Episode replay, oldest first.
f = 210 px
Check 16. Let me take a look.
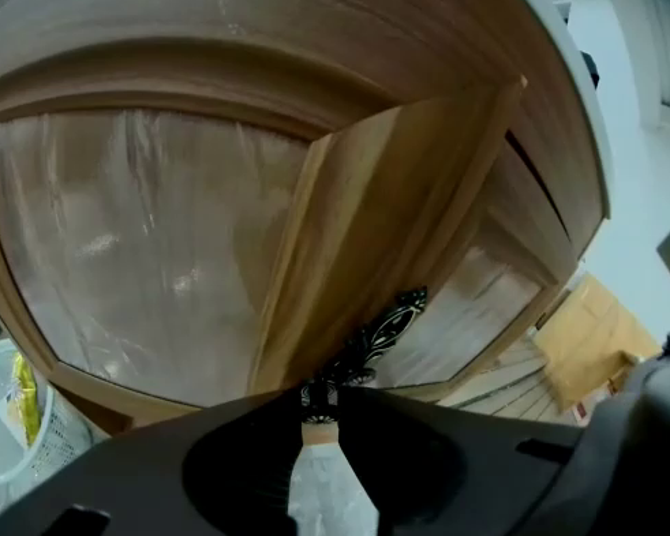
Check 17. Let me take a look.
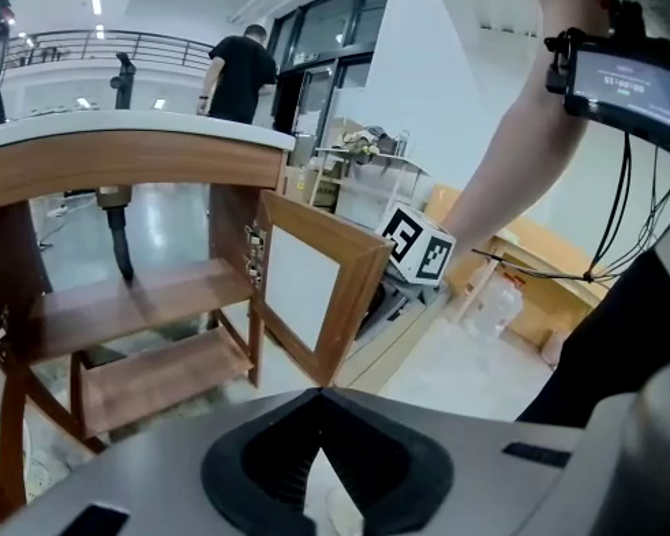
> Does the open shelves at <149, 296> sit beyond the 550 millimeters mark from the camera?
no
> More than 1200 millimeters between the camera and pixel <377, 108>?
yes
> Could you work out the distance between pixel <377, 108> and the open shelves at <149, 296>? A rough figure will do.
3121 millimeters
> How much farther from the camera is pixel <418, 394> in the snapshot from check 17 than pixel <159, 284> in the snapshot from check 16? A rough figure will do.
704 millimeters
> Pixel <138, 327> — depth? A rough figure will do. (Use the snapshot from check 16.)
91 millimeters
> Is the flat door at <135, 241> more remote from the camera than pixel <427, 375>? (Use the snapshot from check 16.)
no
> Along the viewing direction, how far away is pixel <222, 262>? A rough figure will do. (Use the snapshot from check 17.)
569 millimeters
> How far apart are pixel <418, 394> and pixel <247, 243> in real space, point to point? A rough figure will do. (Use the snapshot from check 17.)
899 millimeters
